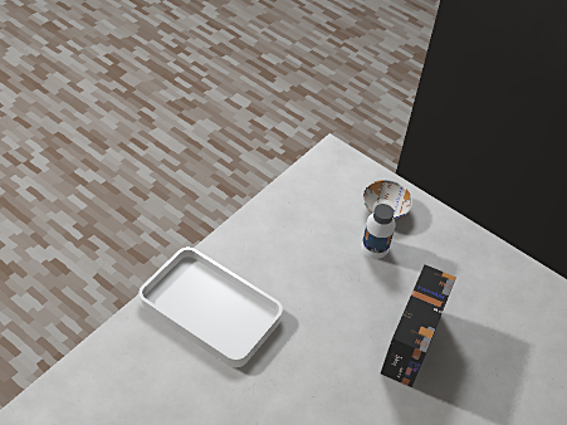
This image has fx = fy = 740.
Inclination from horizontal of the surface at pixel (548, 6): 90 deg
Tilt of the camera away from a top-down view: 40 deg
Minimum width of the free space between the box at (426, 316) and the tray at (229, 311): 0.161 m
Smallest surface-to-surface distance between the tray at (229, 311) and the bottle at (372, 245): 0.175 m
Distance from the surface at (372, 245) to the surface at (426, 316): 0.188 m
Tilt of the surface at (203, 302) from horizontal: 0 deg
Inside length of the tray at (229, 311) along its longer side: 0.179 m
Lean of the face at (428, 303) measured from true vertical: 90 deg
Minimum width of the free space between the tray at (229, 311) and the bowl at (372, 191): 0.226 m
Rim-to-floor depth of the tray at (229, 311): 0.019 m
